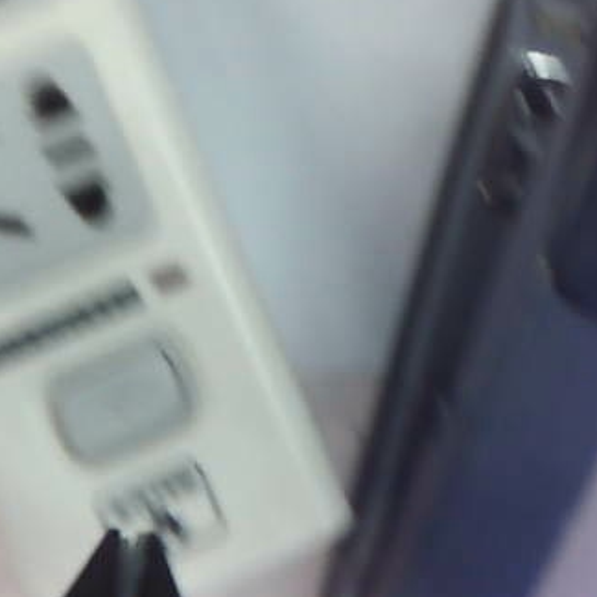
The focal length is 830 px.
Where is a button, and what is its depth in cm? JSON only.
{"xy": [117, 404], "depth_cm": 13.6}
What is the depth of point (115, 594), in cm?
8.6
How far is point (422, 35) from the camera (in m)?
0.175
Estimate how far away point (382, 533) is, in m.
0.157
